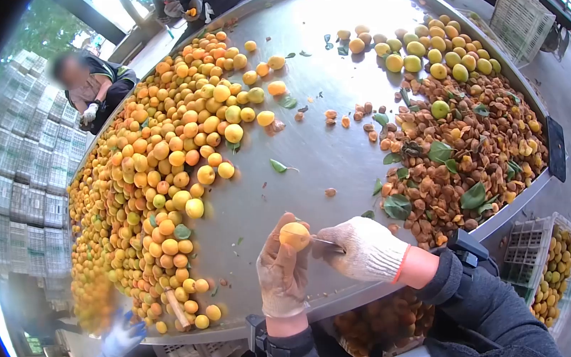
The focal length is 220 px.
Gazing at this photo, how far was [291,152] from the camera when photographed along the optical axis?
0.479m

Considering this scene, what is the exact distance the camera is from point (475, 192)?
0.293 meters

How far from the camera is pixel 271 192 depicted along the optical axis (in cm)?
47.3

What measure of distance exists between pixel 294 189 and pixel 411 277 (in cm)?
29.4

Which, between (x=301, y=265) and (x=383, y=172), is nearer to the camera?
(x=301, y=265)

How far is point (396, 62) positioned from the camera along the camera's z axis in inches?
16.36

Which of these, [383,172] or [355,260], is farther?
[383,172]

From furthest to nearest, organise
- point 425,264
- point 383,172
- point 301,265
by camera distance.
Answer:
point 383,172
point 301,265
point 425,264

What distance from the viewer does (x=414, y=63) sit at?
411 mm

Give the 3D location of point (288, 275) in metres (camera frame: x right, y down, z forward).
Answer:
(0.002, 0.122, 0.257)

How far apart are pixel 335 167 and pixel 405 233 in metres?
0.189

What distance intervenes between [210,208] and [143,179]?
227 mm

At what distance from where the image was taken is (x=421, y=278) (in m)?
0.209

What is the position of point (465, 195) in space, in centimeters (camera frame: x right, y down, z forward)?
(32.9, 2.4, 30.2)

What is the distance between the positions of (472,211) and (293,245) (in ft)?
1.112

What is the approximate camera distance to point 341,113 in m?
0.460

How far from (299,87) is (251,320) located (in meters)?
0.520

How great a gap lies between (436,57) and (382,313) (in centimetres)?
69.4

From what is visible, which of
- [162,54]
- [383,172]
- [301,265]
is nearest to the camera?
[301,265]

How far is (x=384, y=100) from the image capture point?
1.455 feet

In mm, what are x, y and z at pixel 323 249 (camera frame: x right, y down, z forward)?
(50, 95, 279)

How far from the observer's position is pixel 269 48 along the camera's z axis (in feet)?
1.968
